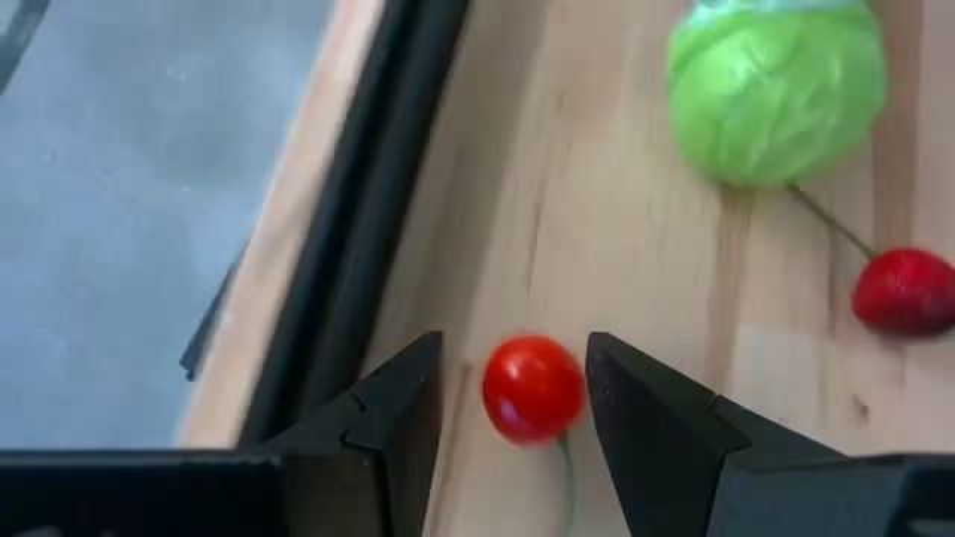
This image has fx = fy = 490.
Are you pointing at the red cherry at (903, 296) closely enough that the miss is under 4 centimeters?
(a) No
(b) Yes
a
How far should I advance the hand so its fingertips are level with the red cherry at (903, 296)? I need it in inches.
0.3 inches
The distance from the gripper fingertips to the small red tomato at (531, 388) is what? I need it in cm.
0.7 centimeters
